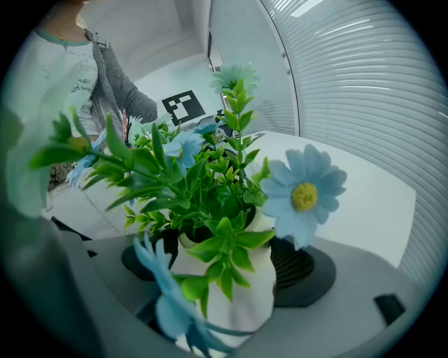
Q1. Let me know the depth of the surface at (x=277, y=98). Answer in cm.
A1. 55.4 cm

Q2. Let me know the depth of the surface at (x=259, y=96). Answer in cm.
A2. 72.7 cm

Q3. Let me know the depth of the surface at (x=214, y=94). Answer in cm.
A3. 192.5 cm

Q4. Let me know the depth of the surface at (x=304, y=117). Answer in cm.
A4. 43.8 cm

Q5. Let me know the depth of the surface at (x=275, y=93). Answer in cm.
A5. 54.7 cm

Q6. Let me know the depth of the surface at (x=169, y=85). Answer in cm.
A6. 168.5 cm

